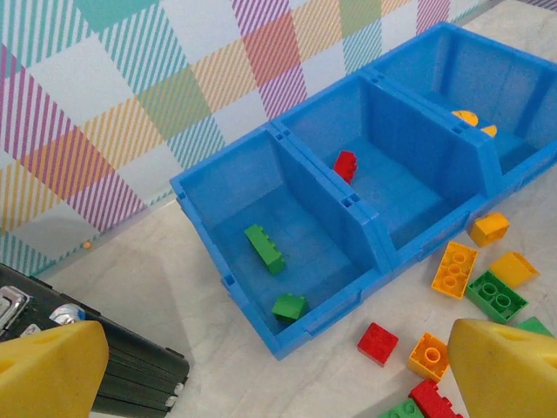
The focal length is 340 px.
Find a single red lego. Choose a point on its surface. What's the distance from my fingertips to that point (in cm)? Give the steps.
Where the fingertips would meet: pixel (276, 339), depth ~ 9.3 cm
Single red lego: pixel (345, 164), depth ~ 48.5 cm
Forward = object depth - fingertip depth = 48.5 - 9.3 = 39.2 cm
Right of the fingertips ~ 10.2 cm
Down from the fingertips ~ -10.0 cm
Distance = sqrt(forward**2 + right**2 + down**2) = sqrt(39.2**2 + 10.2**2 + (-10.0)**2) = 41.7 cm
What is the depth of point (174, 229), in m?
0.531
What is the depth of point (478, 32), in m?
0.642
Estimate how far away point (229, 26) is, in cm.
47.8
